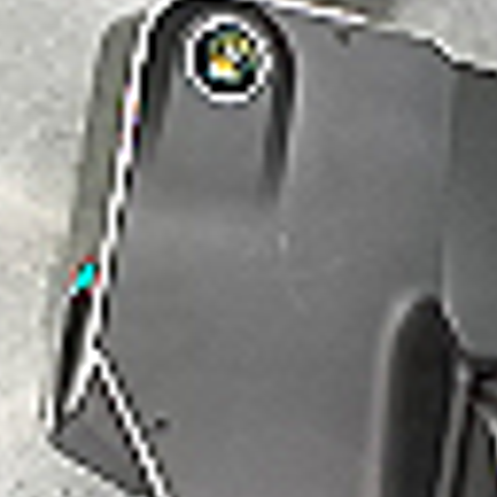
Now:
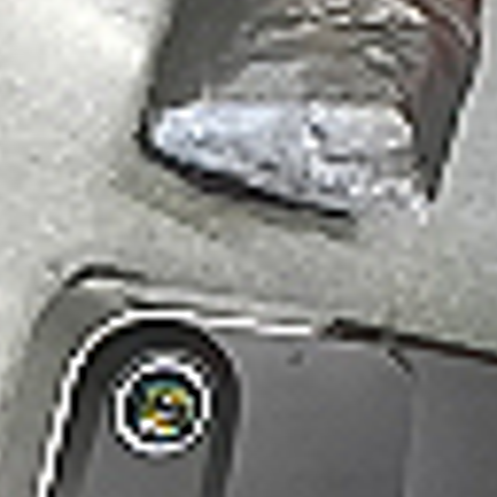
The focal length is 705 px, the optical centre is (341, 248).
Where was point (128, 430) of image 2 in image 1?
[198, 80]
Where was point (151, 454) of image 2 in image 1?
[220, 106]
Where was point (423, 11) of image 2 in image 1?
out of view
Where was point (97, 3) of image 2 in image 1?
out of view
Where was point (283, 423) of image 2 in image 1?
[335, 94]
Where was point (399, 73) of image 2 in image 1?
out of view
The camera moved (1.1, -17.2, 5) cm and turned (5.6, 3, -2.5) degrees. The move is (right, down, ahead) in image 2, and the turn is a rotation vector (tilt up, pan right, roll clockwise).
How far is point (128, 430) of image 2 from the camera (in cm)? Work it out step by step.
Same point in image 1: (198, 80)
Lens distortion: small
With the camera's turn undone = (198, 80) rotated by (-5.6, -3, 2.5) degrees = (168, 143)
Shift in y = 143 - 430 = -287 px
Pixels from centre = 143 - 248 = -105 px
Depth = (focal length * move down - pixels from centre * move ahead) / shift = (705 * (-17.2) - (-105) * 5) / (-287) = (-12126 - (-525)) / (-287) = -11601 / (-287) = 40.4 cm
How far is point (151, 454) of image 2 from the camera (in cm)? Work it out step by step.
Same point in image 1: (220, 106)
Lens distortion: small
With the camera's turn undone = (220, 106) rotated by (-5.6, -3, 2.5) degrees = (189, 170)
Shift in y = 170 - 454 = -284 px
Pixels from centre = 170 - 248 = -78 px
Depth = (focal length * move down - pixels from centre * move ahead) / shift = (705 * (-17.2) - (-78) * 5) / (-284) = (-12126 - (-390)) / (-284) = -11736 / (-284) = 41.3 cm
